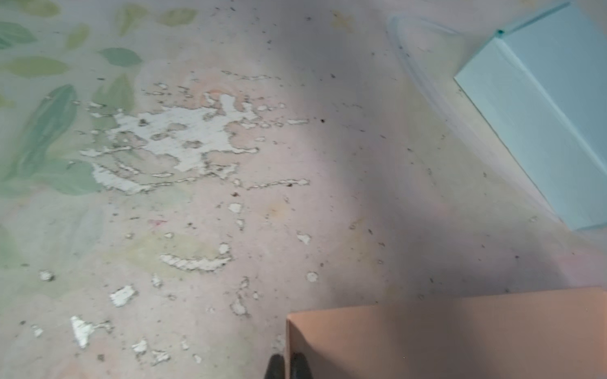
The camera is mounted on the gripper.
Q: Kindly provide the distance between the surface at [137, 292] and the surface at [480, 67]. [cm] A rough figure will do. Spell it out.
A: twenty-nine centimetres
Q: Give me the depth of the surface at [260, 95]. [cm] A rough figure will do. Spell it out.
A: twenty-one centimetres
Q: Camera distance of the surface at [191, 290], in cm? A rough figure will do. Spell it out.
A: fifteen centimetres
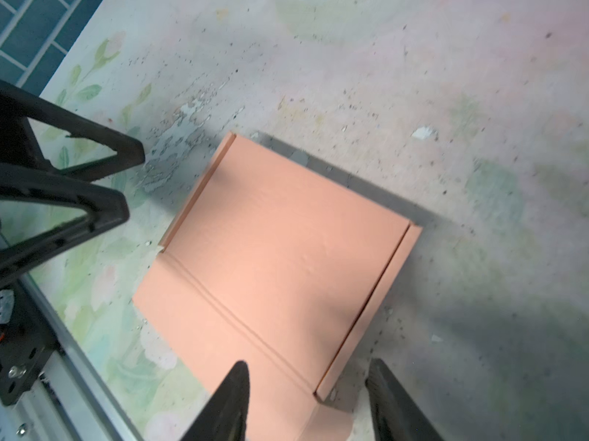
Q: Kindly provide the distance between the surface at [342, 39] and the surface at [193, 294]. [cm] A rough figure will do. Spell it out.
A: twenty-five centimetres
Q: Give me the depth of the surface at [193, 294]. [cm] A rough figure will do. Spell it out.
A: seventeen centimetres
Q: Camera distance of the surface at [27, 403], in cm? A rough figure will do. Spell it out.
A: twenty-five centimetres
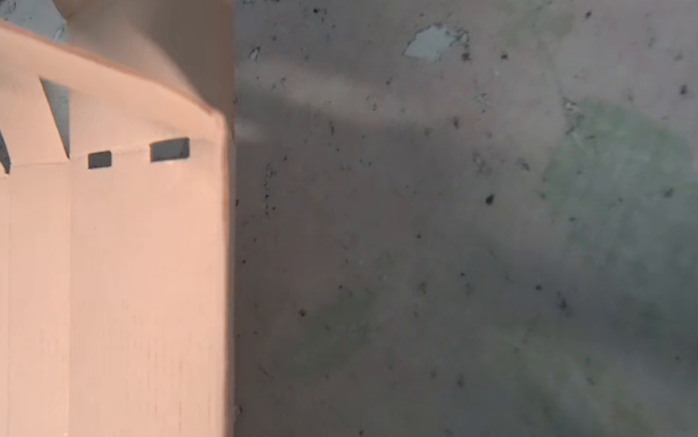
Q: Kindly provide the distance between the surface at [439, 399] and the surface at [397, 31]. [cm] A rough figure will do. Spell it out.
A: ten centimetres
Q: Give me the depth of the surface at [439, 399]. [cm] A rough figure will do. Spell it out.
A: sixteen centimetres
Q: Camera distance of the surface at [82, 231], in cm? A rough figure will do. Spell it out.
A: fifteen centimetres
